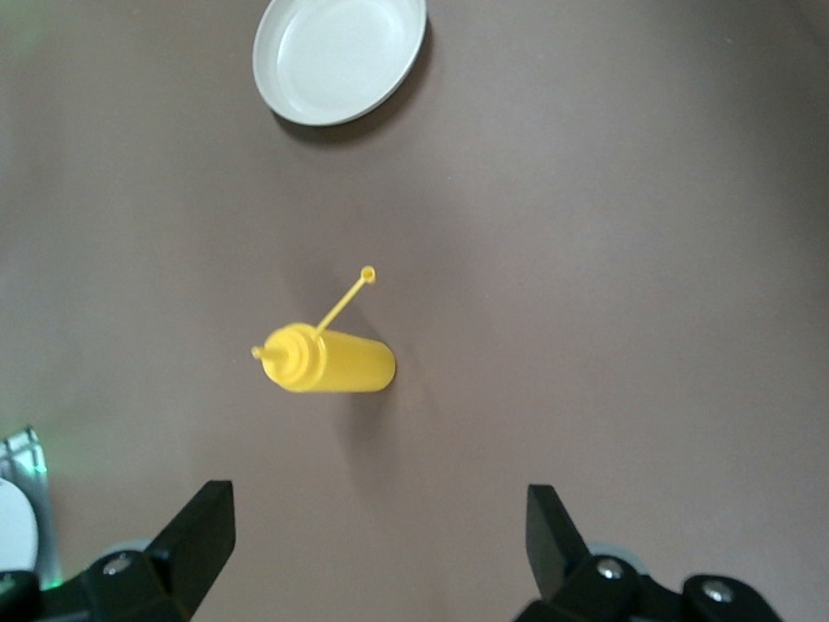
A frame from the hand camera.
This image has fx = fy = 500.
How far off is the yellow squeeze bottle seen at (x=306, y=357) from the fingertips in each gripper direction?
To get to the yellow squeeze bottle seen at (x=306, y=357): 63 mm to the left, 10 mm up and 177 mm forward.

